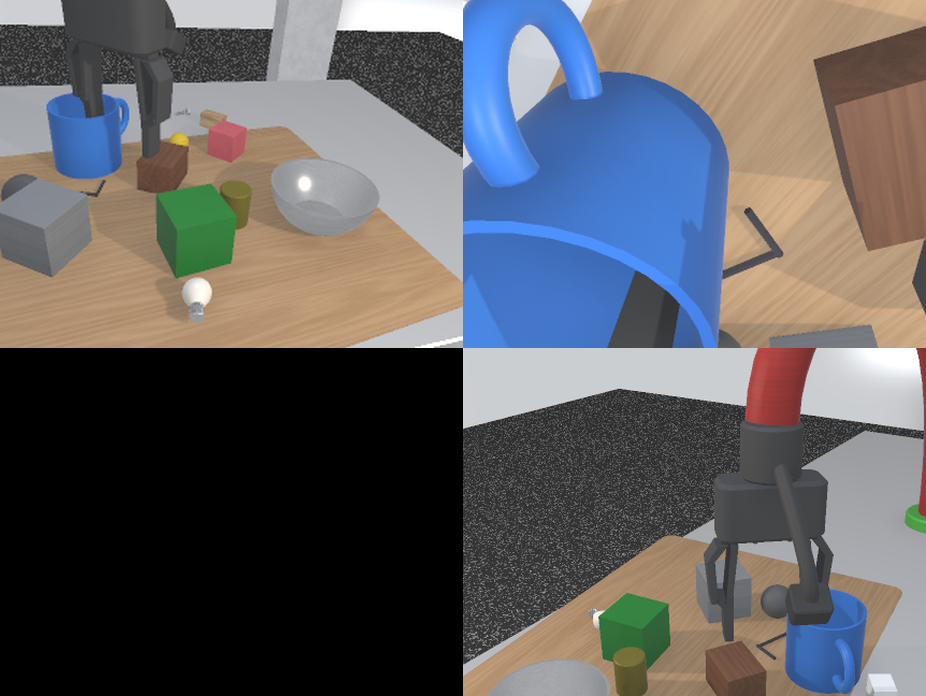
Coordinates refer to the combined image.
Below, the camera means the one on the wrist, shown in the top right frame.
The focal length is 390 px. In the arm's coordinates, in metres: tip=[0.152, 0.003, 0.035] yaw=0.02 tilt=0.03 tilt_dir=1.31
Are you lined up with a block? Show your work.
Block: pixel (913, 133)
Where the gripper would land: (784, 170)
Gap right in the picture ≈ 0.033 m
Gap up in the picture ≈ 0.038 m
Picture right, in the arm's axes = (cos(yaw), sin(yaw)) = (cos(0.02), sin(0.02)) = (1.000, 0.020)
Picture up, in the arm's axes = (-sin(yaw), cos(yaw)) = (-0.020, 1.000)
Move = gap right × picture right + gap up × picture up = 0.033 × (1.000, 0.020) + 0.038 × (-0.020, 1.000) = (0.032, 0.039) m
New position = tip + move = (0.152, 0.003) + (0.032, 0.039) = (0.184, 0.042) m
Distance to move = √(0.032² + 0.039²) = 0.050 m
Lined up (within 0.02 m)? 0.050 ≥ 0.02, so no
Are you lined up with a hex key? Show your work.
Hex key: pixel (760, 258)
Where the gripper would land: (784, 170)
Gap right in the picture ≈ -0.011 m
Gap up in the picture ≈ -0.048 m
Picture right, in the arm's axes = (cos(yaw), sin(yaw)) = (cos(0.02), sin(0.02)) = (1.000, 0.020)
Picture up, in the arm's axes = (-sin(yaw), cos(yaw)) = (-0.020, 1.000)
Move = gap right × picture right + gap up × picture up = -0.011 × (1.000, 0.020) + (-0.048) × (-0.020, 1.000) = (-0.010, -0.048) m
New position = tip + move = (0.152, 0.003) + (-0.010, -0.048) = (0.142, -0.045) m
Distance to move = √((-0.010)² + (-0.048)²) = 0.049 m
Lined up (within 0.02 m)? 0.049 ≥ 0.02, so no
